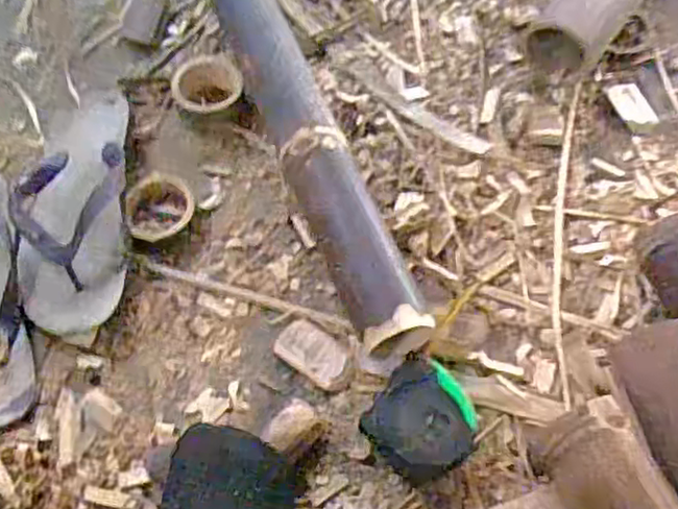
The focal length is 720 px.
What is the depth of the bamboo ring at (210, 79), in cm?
70.9
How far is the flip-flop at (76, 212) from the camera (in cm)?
63.5
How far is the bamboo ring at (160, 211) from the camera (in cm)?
63.8
